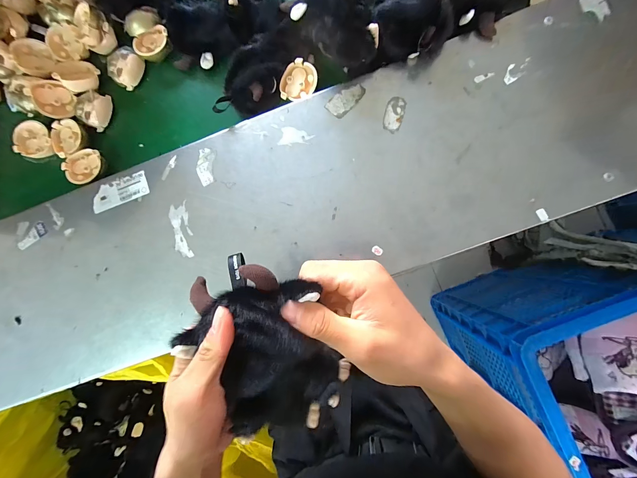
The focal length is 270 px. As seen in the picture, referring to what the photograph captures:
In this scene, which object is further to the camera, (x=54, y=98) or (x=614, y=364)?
(x=614, y=364)

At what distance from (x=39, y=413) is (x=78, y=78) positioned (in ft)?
2.425

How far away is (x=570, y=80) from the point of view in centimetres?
30.8

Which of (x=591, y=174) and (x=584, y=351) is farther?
(x=584, y=351)

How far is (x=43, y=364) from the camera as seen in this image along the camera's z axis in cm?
35.5

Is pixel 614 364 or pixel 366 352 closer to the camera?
pixel 366 352

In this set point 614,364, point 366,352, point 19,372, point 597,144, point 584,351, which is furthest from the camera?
point 584,351

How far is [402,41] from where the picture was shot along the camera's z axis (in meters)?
0.311

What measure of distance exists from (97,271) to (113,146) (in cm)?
18.2

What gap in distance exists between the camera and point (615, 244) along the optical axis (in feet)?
1.996

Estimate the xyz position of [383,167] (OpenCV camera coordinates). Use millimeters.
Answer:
(77, -86, 323)

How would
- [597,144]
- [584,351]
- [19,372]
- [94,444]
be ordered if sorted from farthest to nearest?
[94,444], [584,351], [19,372], [597,144]

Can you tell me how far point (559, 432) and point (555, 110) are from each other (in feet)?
1.667

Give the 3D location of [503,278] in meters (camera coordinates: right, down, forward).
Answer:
(0.594, 0.127, 0.872)

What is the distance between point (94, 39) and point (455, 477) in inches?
26.57

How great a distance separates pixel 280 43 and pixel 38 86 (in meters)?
0.331

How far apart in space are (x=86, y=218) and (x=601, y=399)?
0.933 m

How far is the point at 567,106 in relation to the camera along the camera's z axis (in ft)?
1.009

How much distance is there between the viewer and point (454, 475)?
288 mm

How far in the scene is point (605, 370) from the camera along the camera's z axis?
0.490m

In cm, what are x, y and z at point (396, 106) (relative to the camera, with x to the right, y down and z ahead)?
(9.3, -15.8, 32.4)

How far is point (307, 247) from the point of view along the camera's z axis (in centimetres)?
32.6

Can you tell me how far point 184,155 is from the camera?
0.348m
